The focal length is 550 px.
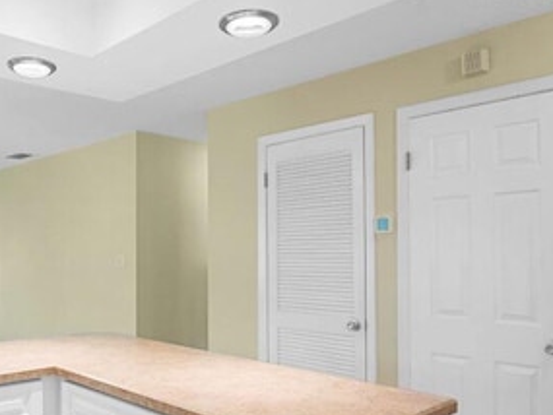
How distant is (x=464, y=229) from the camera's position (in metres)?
3.02

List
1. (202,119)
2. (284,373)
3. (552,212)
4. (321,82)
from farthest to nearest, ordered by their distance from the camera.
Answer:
(202,119) → (321,82) → (552,212) → (284,373)

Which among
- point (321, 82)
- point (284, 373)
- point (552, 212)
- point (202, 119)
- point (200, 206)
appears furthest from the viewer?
point (200, 206)

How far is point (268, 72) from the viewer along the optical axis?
136 inches

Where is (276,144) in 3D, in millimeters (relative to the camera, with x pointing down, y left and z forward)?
(-415, 34, 3807)

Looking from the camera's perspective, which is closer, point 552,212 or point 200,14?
point 200,14

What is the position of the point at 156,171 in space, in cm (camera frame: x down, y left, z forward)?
(-34, 116, 510)

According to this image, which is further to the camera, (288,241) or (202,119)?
(202,119)

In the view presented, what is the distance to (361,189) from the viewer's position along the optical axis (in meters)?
3.38

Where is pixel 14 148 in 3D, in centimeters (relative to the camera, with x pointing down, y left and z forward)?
(-64, 280, 548)

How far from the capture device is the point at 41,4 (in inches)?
88.6

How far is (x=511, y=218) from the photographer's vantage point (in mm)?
2890

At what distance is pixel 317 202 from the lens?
358 cm

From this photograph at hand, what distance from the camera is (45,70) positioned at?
258 cm

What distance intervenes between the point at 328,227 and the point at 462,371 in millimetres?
1089

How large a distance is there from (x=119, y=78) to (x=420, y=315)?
2037 mm

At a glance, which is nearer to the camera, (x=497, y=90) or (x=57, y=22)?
(x=57, y=22)

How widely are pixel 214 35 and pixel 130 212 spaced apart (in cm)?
287

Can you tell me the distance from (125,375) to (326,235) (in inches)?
73.6

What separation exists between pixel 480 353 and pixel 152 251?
3.01 m

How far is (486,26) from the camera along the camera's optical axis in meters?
2.99

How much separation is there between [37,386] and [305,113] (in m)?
2.42

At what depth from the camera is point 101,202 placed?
17.2ft
